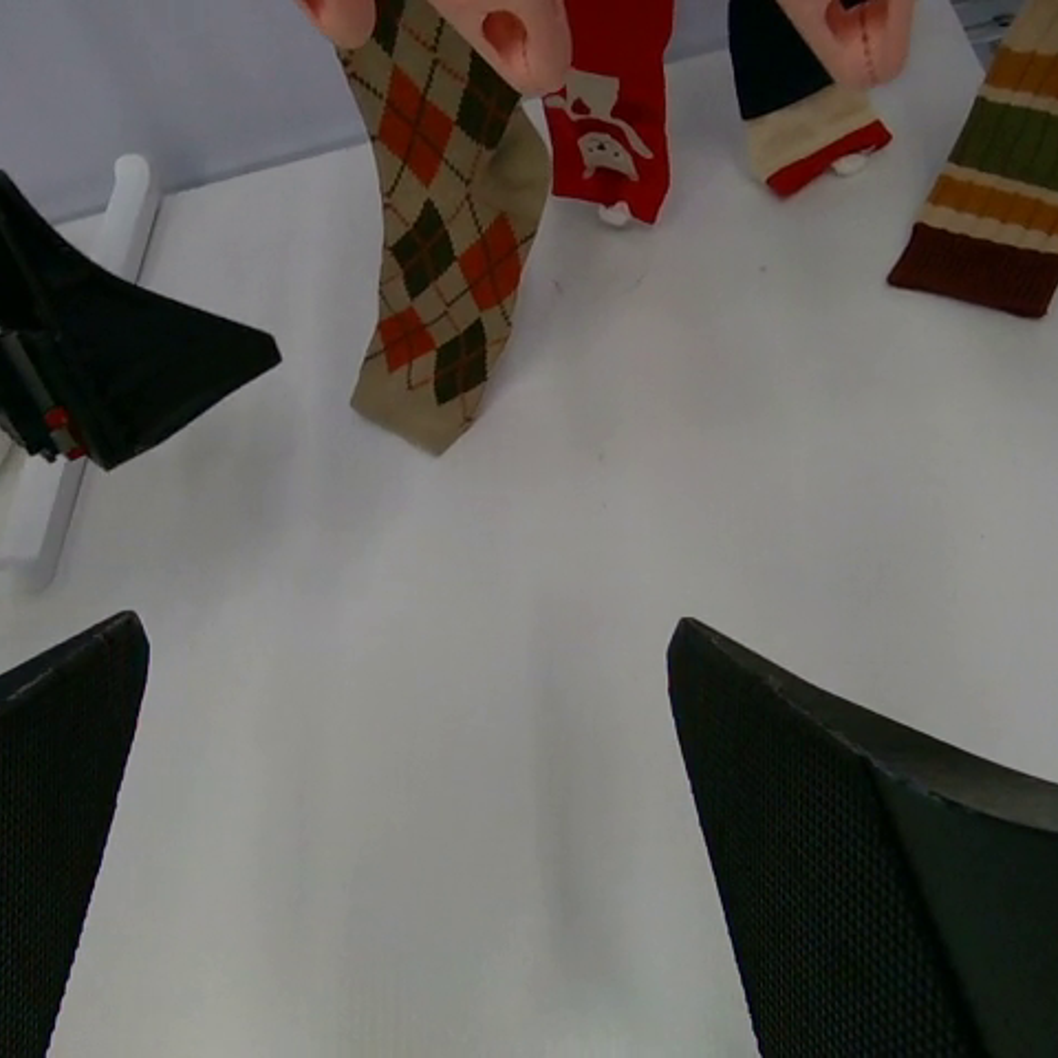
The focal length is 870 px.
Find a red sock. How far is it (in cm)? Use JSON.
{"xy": [609, 111], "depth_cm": 45.5}
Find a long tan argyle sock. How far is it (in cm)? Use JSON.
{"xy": [463, 159], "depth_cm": 38.2}
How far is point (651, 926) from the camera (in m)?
0.337
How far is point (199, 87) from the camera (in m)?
0.636
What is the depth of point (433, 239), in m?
0.414
